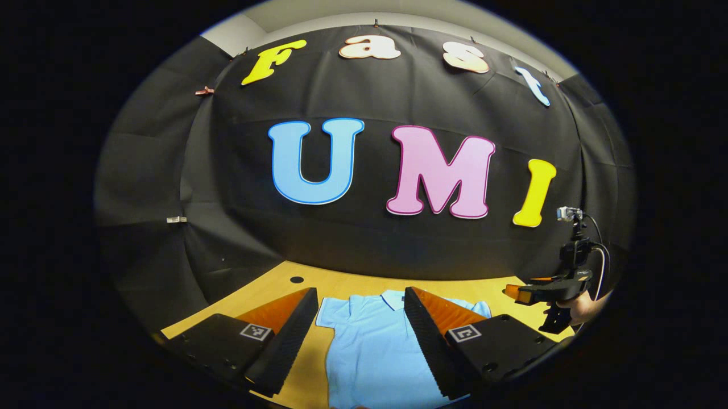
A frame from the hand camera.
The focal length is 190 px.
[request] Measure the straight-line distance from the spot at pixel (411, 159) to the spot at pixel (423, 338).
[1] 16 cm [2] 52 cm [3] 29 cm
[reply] 2
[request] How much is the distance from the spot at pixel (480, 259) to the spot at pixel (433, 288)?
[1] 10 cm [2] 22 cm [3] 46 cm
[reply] 2
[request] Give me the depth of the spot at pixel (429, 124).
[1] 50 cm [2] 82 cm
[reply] 1
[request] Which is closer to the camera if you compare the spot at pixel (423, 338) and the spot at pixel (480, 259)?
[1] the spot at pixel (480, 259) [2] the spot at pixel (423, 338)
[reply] 2
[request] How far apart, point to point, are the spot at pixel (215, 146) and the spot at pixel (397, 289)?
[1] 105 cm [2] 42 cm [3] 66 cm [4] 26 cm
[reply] 1
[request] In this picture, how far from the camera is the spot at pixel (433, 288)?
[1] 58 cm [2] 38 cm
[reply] 1
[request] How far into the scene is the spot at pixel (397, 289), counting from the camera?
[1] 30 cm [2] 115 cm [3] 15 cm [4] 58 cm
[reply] 4
